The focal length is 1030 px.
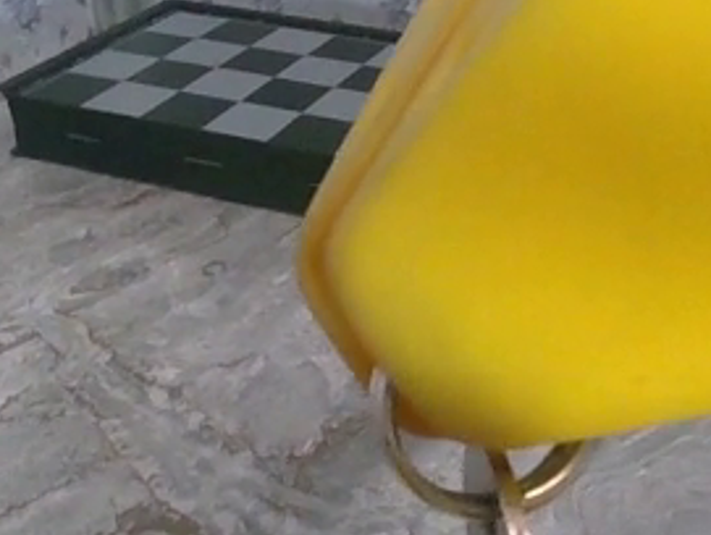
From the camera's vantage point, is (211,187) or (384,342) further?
(211,187)

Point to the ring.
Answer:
[442, 470]

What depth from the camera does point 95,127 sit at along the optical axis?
1.965 ft

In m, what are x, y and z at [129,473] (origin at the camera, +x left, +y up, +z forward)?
(0.086, -0.079, 0.396)

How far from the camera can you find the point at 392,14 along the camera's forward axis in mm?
771

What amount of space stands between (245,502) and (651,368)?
0.34 meters

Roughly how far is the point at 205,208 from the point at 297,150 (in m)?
0.07

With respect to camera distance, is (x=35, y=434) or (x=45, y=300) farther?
(x=45, y=300)

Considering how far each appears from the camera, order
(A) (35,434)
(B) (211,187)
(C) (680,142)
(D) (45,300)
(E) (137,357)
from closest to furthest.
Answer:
(C) (680,142) → (A) (35,434) → (E) (137,357) → (D) (45,300) → (B) (211,187)

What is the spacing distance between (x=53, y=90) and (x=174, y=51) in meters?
0.09

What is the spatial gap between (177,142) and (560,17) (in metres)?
0.55

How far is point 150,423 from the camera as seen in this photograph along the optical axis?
421 millimetres

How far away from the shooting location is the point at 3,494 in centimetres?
38.8

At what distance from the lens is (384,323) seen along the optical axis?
0.181 ft

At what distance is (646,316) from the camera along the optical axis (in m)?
0.05

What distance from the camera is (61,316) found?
0.49 m

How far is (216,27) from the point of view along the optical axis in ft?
2.31

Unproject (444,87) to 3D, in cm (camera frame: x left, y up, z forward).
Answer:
(-0.4, 0.9, 5.2)
